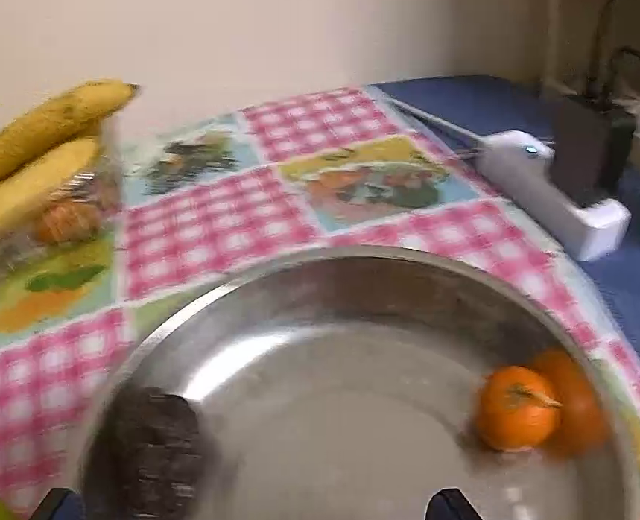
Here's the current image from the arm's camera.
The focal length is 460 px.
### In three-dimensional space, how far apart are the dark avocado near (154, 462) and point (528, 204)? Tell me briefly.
Estimated: 11.0 in.

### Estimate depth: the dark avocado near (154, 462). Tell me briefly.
That's 6.1 in.

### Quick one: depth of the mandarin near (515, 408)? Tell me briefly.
6.4 in.

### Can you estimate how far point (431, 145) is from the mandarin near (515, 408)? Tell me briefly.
Somewhere around 10.1 in.

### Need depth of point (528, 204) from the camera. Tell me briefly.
11.6 in from the camera.

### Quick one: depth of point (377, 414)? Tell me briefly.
The depth is 7.7 in.

